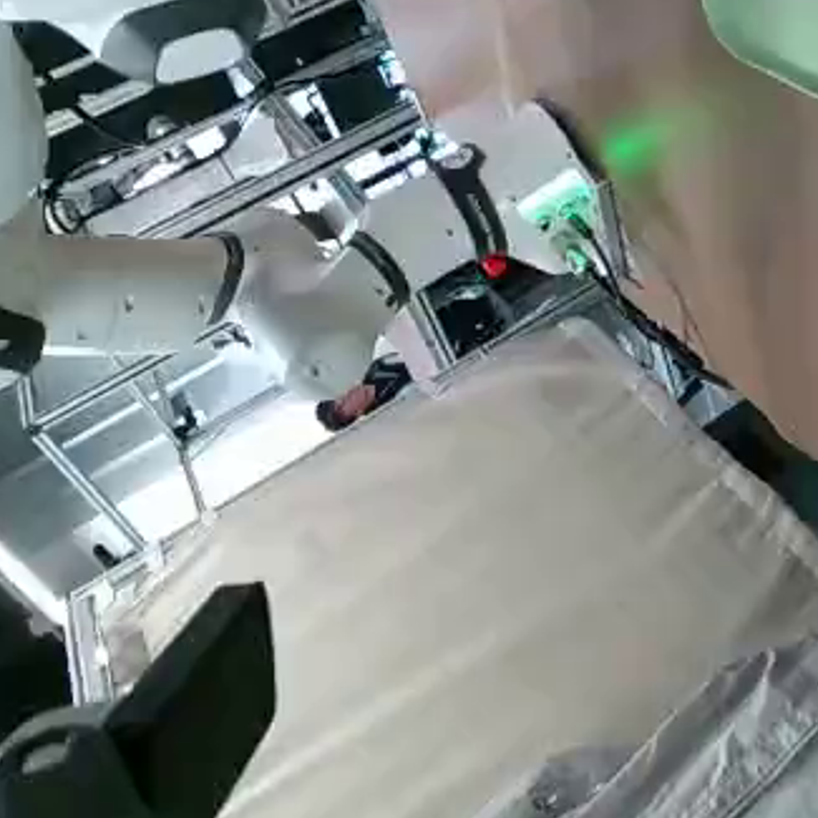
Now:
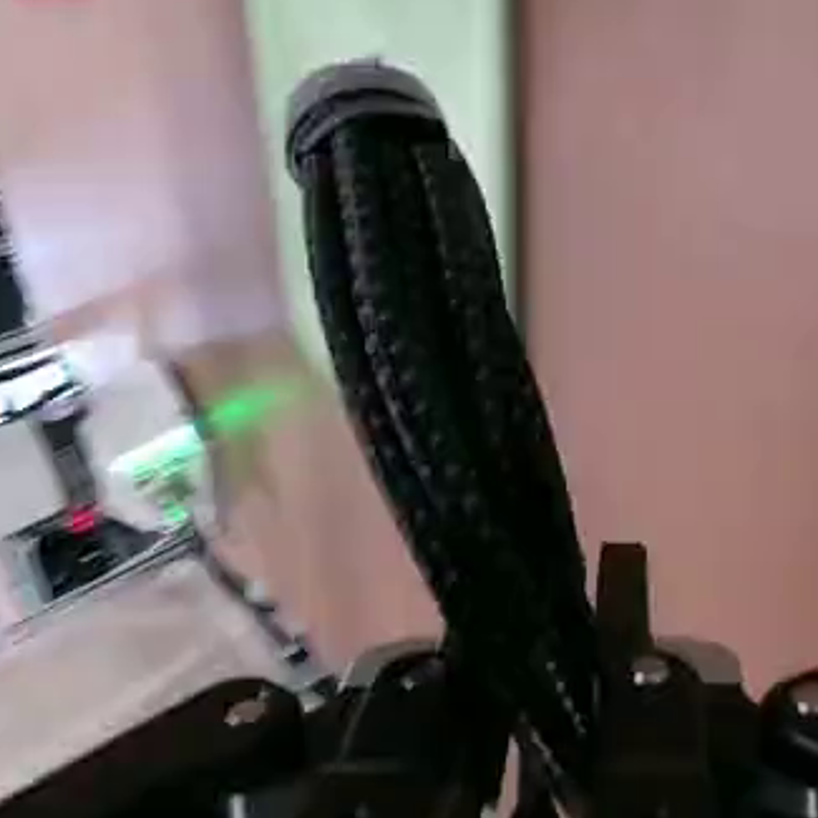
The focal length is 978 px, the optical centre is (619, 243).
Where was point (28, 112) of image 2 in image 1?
out of view
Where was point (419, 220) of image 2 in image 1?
moved
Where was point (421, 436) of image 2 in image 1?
moved
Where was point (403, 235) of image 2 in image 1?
moved
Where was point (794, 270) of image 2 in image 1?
out of view
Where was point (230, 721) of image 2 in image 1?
on the gripper
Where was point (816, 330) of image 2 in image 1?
out of view
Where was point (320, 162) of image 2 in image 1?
moved
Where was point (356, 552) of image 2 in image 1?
[792, 273]
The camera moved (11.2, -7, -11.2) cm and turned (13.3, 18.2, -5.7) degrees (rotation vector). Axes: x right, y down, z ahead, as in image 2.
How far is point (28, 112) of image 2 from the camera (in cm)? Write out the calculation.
Same point in image 1: out of view, so can't triangulate
Estimated depth ≈ 119.9 cm
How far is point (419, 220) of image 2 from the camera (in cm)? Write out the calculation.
Same point in image 1: it moved, so can't triangulate
Estimated depth ≈ 13.0 cm
